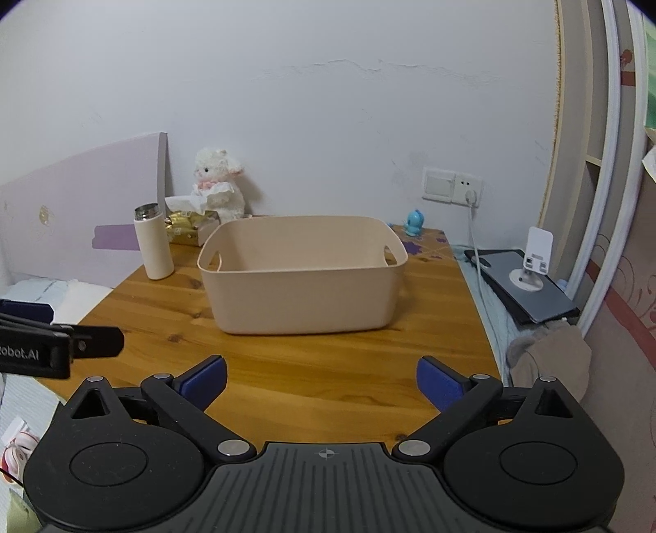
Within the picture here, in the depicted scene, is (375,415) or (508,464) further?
(375,415)

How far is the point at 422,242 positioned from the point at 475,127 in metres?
0.361

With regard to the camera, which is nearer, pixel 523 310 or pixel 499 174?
pixel 523 310

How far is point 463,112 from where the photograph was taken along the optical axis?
653mm

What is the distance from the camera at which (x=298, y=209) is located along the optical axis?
2.885ft

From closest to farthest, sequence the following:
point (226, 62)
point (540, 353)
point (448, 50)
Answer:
point (540, 353), point (448, 50), point (226, 62)

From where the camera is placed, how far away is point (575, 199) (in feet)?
2.180

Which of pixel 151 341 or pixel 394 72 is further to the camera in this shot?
pixel 394 72

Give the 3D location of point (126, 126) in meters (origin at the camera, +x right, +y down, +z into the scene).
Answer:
(-0.682, -0.552, 0.780)

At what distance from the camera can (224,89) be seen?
0.703 meters

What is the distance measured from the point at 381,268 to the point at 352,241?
0.651 ft

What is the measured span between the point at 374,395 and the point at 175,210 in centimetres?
67.9

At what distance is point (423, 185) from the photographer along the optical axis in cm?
78.1

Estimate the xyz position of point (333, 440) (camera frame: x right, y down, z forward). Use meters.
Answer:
(0.008, 0.166, 0.303)

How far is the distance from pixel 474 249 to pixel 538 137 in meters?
0.400

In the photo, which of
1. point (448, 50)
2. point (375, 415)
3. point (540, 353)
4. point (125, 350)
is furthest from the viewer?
point (448, 50)

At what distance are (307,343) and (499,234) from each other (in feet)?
2.337

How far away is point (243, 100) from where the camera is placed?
71.9 centimetres

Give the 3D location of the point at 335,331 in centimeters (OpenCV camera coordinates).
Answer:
(1.4, 6.4, 44.5)

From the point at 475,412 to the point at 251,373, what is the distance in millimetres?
354

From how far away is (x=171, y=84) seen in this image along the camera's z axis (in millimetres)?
699

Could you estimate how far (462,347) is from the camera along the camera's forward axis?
1.403ft

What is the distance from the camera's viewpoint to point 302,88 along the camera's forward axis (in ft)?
2.254
